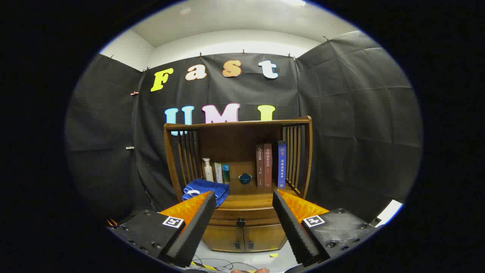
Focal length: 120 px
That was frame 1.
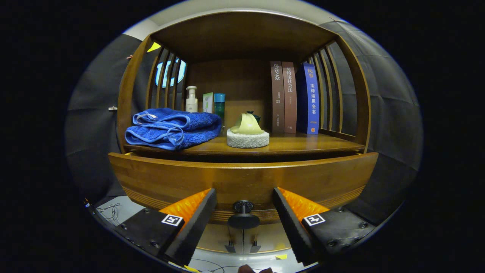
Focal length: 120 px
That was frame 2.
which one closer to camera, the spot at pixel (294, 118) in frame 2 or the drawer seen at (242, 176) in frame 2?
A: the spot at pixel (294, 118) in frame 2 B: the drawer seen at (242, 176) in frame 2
B
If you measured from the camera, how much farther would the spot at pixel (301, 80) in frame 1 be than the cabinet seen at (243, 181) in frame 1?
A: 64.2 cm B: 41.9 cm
B
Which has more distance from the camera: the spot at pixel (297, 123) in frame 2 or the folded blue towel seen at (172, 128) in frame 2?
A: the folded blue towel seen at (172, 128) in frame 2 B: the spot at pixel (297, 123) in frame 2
B
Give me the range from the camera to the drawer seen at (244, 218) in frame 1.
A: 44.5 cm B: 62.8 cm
A
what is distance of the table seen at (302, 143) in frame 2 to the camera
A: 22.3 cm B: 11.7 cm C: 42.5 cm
A
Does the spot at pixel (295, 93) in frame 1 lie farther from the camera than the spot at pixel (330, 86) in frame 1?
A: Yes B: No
A
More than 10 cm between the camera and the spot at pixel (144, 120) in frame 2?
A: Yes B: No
A
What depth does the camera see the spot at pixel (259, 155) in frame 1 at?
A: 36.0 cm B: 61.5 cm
B
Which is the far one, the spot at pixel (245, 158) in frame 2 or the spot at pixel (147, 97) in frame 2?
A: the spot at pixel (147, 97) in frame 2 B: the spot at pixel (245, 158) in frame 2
A
